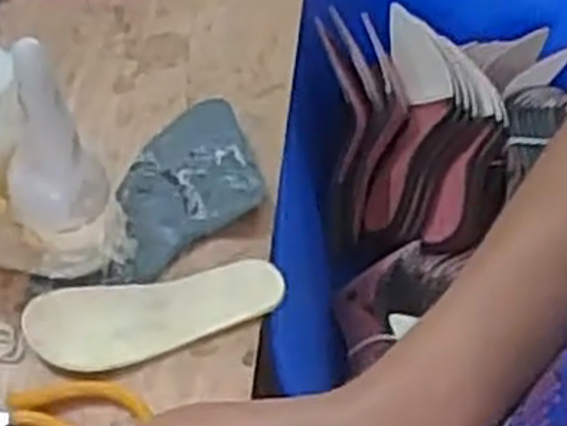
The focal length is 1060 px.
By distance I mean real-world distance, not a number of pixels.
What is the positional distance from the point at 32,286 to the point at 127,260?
0.235ft

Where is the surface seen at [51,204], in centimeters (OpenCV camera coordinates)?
(-16.4, -0.6, 76.2)

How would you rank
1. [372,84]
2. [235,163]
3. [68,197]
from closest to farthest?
1. [68,197]
2. [235,163]
3. [372,84]

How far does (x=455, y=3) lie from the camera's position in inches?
46.18

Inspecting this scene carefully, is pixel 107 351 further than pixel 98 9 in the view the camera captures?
No

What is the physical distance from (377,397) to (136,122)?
613 millimetres

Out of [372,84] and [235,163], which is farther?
[372,84]

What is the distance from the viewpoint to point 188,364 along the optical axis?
765 millimetres

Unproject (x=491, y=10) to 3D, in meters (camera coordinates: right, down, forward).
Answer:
(0.233, -0.226, 1.181)

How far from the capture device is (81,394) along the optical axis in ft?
2.446

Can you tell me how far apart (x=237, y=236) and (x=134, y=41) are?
0.771ft

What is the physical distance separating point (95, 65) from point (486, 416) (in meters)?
0.676

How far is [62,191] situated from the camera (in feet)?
2.490

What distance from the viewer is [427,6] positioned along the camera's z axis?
46.08 inches

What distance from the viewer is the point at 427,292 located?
101.7 cm

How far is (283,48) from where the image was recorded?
37.49 inches

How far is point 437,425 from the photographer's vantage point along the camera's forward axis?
0.320m

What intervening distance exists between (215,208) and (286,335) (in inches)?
7.94

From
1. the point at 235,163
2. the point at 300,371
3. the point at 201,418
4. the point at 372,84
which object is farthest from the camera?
the point at 372,84

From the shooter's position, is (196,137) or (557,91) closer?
(196,137)

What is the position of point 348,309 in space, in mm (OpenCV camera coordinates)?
(62, 92, 1015)

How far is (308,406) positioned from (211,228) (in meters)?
0.511

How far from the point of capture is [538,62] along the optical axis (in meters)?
1.154
